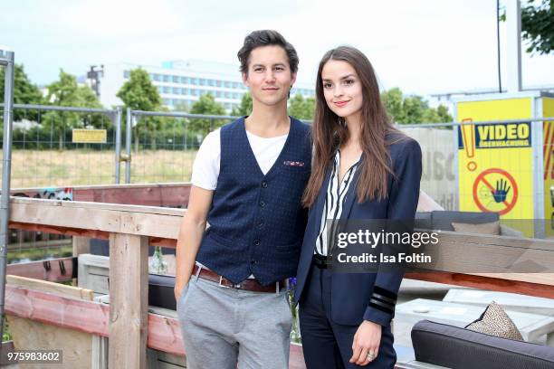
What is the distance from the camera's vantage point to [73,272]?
4324 millimetres

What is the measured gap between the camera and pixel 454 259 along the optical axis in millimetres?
1911

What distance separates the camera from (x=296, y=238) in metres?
2.09

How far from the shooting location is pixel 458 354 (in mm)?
1957

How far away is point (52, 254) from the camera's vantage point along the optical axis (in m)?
6.18

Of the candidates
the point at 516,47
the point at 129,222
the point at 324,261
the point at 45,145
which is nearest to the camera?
the point at 324,261

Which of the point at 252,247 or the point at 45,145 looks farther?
the point at 45,145

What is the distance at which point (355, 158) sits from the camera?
1.93 metres

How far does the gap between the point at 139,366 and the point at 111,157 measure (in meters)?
5.07

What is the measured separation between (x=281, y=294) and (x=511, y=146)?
7831mm

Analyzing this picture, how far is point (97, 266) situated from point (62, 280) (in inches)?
23.6

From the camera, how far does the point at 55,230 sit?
3.32 m

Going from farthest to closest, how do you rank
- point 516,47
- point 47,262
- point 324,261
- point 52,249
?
point 516,47, point 52,249, point 47,262, point 324,261

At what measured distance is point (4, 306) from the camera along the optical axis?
3361 millimetres

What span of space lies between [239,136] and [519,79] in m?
9.41

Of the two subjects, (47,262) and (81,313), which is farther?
(47,262)

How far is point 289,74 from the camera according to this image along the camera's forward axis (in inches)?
84.2

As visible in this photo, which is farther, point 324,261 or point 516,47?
point 516,47

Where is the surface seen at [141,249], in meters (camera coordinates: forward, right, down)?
(2.78, -0.56, 0.27)

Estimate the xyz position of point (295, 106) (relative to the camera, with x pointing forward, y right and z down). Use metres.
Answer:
(61.94, 1.72, -7.25)

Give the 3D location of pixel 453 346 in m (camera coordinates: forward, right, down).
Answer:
(1.97, 0.52, 0.48)

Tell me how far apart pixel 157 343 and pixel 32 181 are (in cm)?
599

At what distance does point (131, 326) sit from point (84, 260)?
49.1 inches
